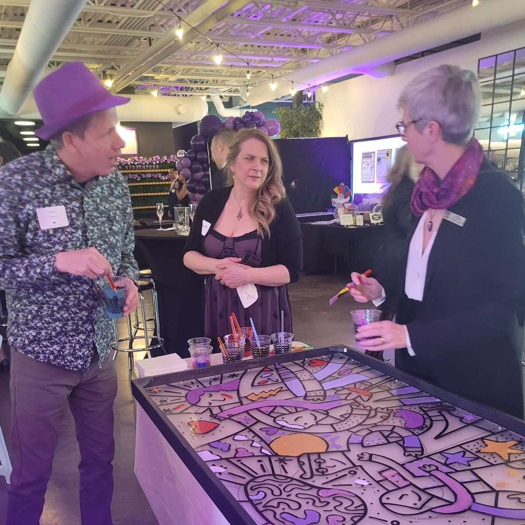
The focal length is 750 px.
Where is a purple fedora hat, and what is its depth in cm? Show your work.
Position in the image: (71, 97)
Edges: (38, 110), (102, 85)
Size in pixels = sqrt((102 - 38)^2 + (110 - 85)^2) = 69 px
Real size: about 20.2 cm
Distance = focal length * real size / size in pixels = 750 * 20.2 / 69 = 219.6 cm
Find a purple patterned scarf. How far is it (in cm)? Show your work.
Position in the image: (449, 184)
Edges: (412, 210), (482, 152)
Size in pixels = sqrt((482 - 412)^2 + (210 - 152)^2) = 91 px
Real size: about 25.1 cm
Distance = focal length * real size / size in pixels = 750 * 25.1 / 91 = 206.9 cm
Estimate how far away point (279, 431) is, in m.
1.90
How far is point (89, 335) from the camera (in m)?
2.30
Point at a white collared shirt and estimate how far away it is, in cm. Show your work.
Position in the image: (415, 270)
Edges: (409, 354), (427, 210)
Size in pixels = sqrt((427 - 409)^2 + (354 - 210)^2) = 145 px
Real size: about 42.5 cm
Distance = focal length * real size / size in pixels = 750 * 42.5 / 145 = 219.8 cm
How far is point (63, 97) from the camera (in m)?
2.19
